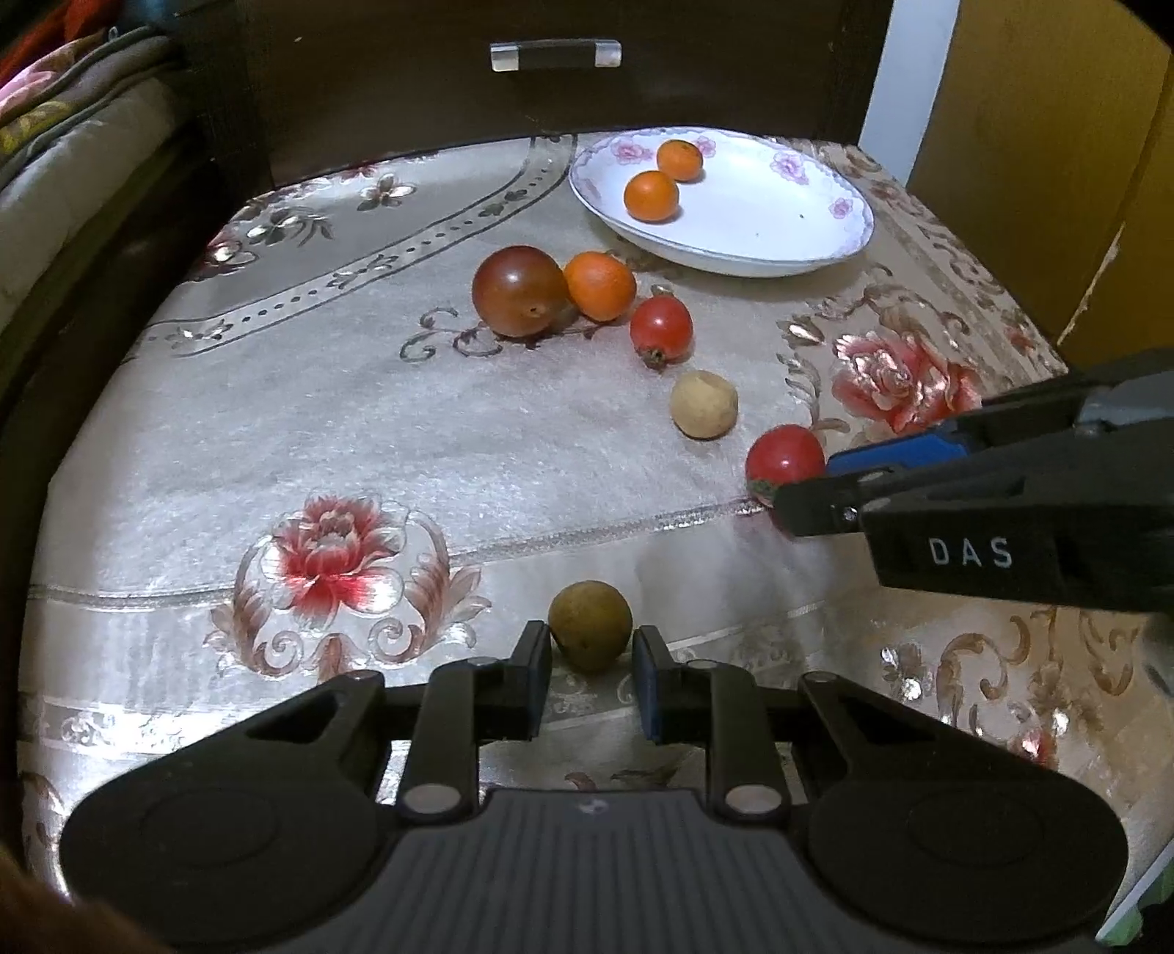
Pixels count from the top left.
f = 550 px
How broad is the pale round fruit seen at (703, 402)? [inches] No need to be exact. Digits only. 1
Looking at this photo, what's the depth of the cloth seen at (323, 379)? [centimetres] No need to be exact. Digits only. 22
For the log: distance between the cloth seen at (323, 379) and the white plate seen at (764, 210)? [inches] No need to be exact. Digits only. 11
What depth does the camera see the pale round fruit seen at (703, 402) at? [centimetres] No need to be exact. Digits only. 20
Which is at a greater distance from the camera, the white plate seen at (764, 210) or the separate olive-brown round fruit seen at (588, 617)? white plate
